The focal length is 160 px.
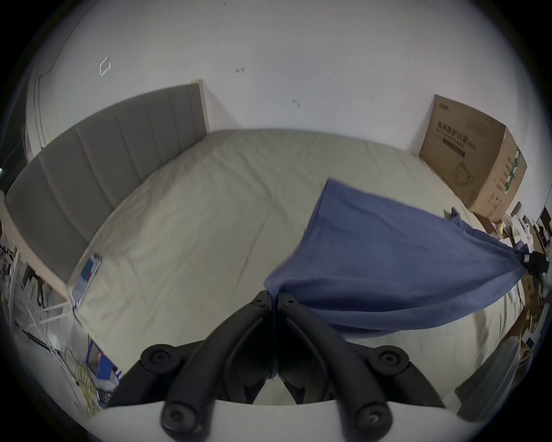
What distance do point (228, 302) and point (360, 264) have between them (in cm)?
22.8

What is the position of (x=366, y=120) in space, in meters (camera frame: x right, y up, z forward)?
(0.562, 0.631, 0.796)

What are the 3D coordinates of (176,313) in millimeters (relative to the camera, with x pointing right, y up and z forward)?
(-159, -147, 203)

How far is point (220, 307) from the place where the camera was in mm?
219

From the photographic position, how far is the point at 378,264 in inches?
9.88

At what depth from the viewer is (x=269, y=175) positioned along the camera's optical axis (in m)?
0.480

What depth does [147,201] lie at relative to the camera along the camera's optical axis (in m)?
0.410

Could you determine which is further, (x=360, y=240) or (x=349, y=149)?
(x=349, y=149)

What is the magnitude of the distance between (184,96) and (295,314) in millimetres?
1028

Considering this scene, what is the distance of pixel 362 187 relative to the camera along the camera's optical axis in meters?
0.450

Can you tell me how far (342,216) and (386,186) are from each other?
0.272 meters

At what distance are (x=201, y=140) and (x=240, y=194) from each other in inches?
26.12

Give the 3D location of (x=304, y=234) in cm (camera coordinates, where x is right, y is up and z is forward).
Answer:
(5.6, -2.6, 31.7)

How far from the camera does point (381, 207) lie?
364 millimetres

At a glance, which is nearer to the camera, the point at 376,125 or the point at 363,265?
the point at 363,265

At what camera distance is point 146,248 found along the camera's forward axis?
0.291 meters

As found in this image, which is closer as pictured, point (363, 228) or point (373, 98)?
point (363, 228)

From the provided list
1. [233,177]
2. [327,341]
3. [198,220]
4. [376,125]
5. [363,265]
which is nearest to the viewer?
[327,341]

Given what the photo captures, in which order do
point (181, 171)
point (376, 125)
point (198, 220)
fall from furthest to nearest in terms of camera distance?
1. point (376, 125)
2. point (181, 171)
3. point (198, 220)

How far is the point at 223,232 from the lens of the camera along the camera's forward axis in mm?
326

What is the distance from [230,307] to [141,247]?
10.45 inches

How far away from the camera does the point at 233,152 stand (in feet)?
2.043

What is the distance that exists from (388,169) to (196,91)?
1113 mm
